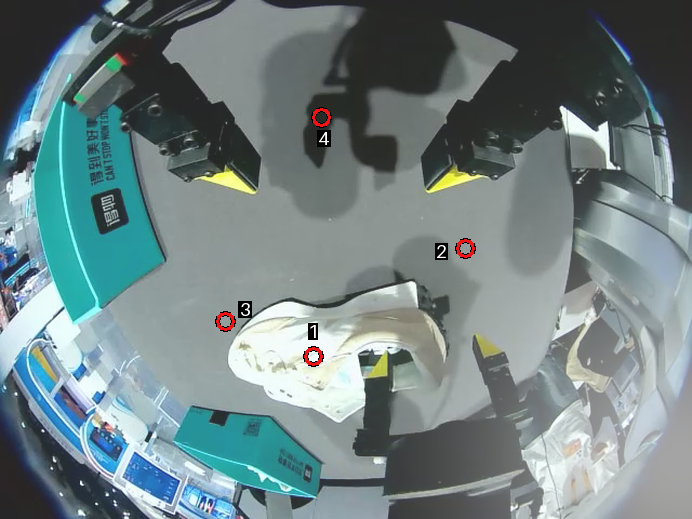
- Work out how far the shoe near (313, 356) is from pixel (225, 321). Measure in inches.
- It comes to 7.0 in.
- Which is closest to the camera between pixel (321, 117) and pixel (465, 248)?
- That's pixel (321, 117).
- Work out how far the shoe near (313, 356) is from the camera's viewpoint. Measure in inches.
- Maybe 8.6 in.
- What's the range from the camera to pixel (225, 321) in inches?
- It's about 12.3 in away.
